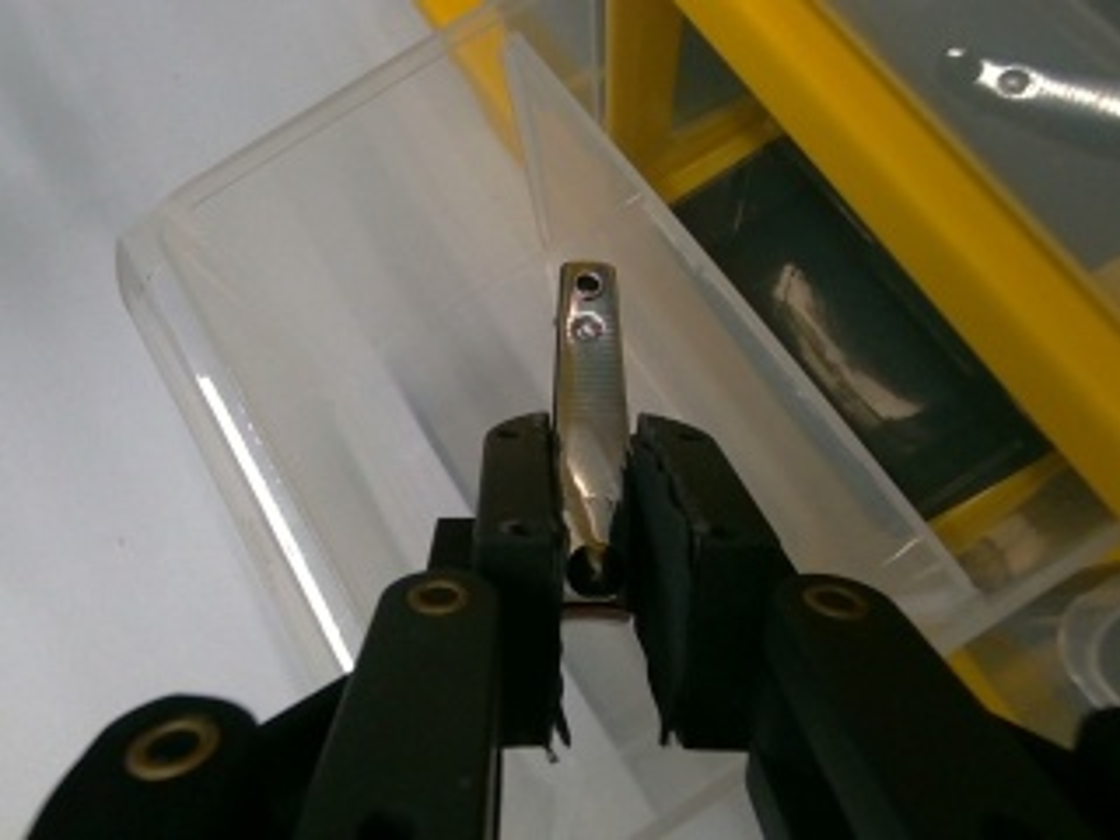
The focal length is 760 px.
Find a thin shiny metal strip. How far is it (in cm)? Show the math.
Position in the image: (586, 397)
Opposite edges: (591, 264), (591, 575)
Size in pixels = 575 − 264 = 311 px
Actual size ≈ 4.0 cm
Distance = focal length × actual size ÷ size in pixels = 760 × 4.0 ÷ 311 = 9.8 cm
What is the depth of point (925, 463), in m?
0.194
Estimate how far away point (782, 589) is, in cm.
6.9
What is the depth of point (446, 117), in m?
0.249
